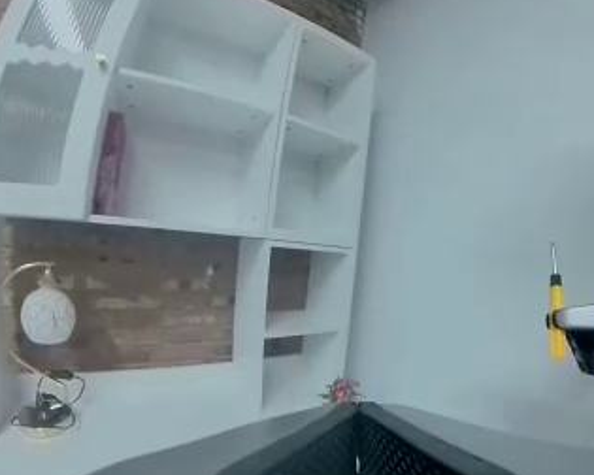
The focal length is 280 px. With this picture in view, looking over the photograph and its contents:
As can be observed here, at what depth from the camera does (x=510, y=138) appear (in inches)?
24.97

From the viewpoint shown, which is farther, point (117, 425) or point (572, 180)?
point (117, 425)

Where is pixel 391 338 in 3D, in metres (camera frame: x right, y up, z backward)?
(0.332, -0.365, -0.941)

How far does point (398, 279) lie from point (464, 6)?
105.4 cm

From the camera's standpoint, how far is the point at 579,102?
465mm

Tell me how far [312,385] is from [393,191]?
2.520 ft

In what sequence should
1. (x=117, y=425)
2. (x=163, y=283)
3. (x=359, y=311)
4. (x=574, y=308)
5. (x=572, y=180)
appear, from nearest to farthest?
(x=574, y=308), (x=572, y=180), (x=117, y=425), (x=163, y=283), (x=359, y=311)

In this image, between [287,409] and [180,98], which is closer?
[180,98]

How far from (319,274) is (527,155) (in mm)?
763

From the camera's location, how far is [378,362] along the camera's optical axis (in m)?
0.98

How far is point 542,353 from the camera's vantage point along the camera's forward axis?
50.0cm

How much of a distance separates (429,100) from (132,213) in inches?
40.57

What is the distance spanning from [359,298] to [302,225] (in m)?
0.38

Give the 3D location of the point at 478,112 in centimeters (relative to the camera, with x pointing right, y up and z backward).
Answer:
(53.7, 40.1, -72.7)

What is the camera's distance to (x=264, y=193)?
2.480ft

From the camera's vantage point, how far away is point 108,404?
712 mm

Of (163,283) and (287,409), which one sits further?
(163,283)

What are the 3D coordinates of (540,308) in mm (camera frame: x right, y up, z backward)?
(589, -169, -524)

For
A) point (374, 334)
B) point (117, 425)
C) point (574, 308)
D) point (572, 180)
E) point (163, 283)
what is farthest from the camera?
point (374, 334)

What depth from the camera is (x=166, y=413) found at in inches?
28.33

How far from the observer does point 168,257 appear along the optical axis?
928mm

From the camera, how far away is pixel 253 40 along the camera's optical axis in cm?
87.1

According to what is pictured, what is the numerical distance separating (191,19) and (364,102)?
61.8 cm
